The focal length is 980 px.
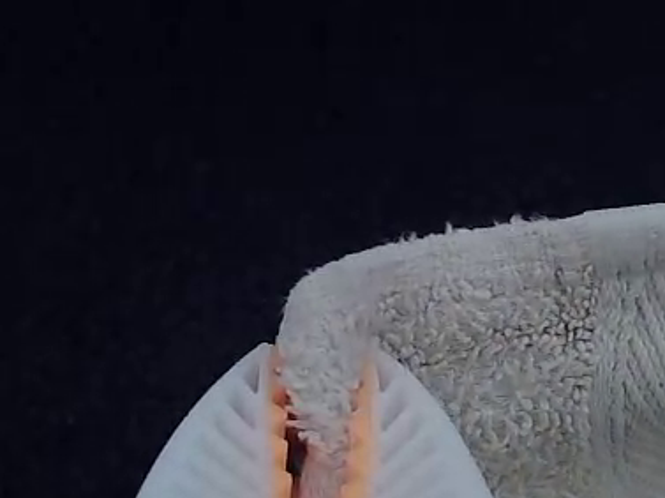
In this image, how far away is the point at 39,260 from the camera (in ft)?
0.88

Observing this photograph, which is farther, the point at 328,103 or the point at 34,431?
the point at 328,103

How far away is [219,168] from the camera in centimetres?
27.9

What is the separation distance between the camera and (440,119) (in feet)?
0.93

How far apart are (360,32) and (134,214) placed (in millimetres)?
91

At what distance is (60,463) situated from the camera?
0.24 m

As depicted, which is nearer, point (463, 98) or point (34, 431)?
point (34, 431)

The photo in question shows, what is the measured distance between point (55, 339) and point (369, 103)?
11.5 centimetres

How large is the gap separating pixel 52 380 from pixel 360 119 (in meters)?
0.12

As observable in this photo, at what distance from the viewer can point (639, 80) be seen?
0.29m

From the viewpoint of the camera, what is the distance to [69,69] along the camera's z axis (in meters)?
0.30

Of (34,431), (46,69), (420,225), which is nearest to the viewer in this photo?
(34,431)

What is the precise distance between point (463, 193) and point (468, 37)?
0.184 ft

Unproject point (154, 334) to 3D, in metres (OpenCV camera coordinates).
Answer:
(-0.048, 0.023, 0.257)

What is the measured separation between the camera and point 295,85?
29.1cm

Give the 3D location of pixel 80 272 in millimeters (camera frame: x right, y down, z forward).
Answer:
(-71, 7, 265)

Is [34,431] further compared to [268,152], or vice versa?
[268,152]

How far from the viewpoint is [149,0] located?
308 mm

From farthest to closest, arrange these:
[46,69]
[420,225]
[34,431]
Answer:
[46,69] → [420,225] → [34,431]

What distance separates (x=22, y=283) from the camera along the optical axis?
0.866 feet

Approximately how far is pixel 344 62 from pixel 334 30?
13 mm

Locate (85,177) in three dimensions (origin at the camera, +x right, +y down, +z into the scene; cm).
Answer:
(-7.3, -2.1, 27.8)

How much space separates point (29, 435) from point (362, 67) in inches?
5.78
